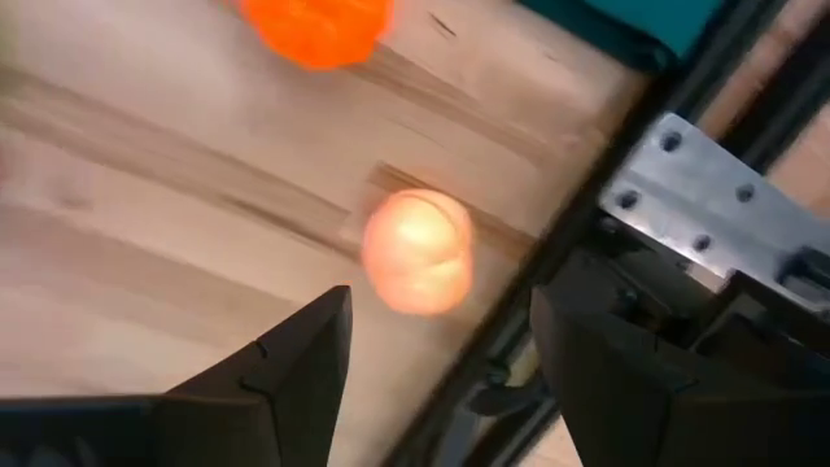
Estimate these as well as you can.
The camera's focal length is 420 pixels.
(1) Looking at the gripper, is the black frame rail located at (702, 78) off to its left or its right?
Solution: right
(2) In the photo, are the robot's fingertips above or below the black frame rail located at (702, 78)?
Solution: below
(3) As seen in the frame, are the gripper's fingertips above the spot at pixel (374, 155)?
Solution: no
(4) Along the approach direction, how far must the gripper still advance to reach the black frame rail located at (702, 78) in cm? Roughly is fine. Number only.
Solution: 10
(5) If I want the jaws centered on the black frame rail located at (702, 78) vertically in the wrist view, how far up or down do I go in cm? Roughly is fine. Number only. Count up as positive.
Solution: 5
